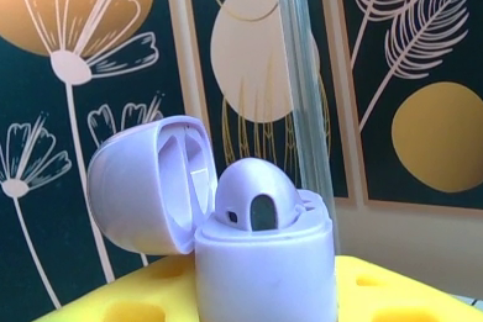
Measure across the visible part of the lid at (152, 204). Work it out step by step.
Actual size ≈ 2.0 cm
Endpoints: (152, 122), (152, 253)
Size in the image = 253 - 122 = 131 px
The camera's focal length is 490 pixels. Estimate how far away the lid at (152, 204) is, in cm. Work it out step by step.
Depth = focal length · actual size / size in the image = 490 · 2.0 / 131 = 7.5 cm
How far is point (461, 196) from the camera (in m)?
0.780
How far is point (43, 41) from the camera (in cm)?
59.9
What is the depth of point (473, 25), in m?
0.729
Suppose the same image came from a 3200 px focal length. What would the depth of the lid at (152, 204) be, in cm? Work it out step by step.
Depth = focal length · actual size / size in the image = 3200 · 2.0 / 131 = 48.9 cm
